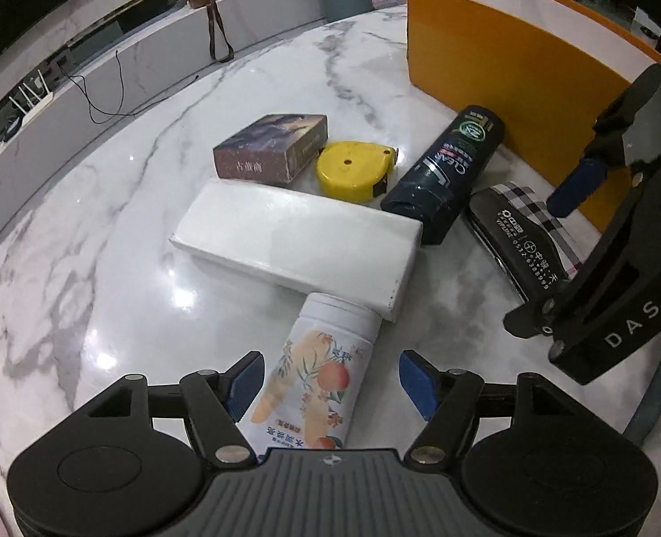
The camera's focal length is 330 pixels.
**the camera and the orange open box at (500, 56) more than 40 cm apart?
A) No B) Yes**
A

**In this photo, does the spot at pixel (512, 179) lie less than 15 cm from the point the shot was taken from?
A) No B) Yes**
A

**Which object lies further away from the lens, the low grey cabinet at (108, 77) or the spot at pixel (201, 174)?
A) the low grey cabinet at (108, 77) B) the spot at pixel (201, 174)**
A

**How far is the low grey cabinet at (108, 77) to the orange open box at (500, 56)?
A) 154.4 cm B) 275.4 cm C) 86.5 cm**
A

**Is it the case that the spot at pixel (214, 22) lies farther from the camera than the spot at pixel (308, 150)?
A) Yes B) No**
A

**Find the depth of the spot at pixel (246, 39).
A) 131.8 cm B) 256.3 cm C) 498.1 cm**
A

